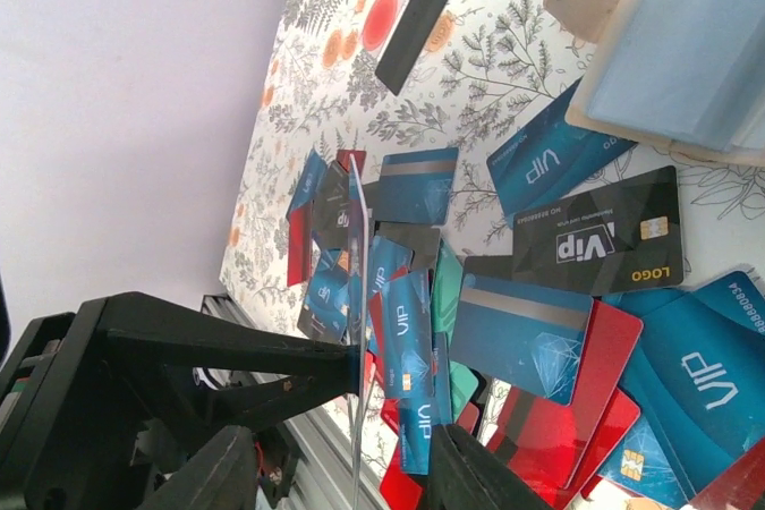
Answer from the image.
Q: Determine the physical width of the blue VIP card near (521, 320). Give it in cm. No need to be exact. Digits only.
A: 5
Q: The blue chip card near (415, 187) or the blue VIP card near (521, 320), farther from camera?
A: blue chip card
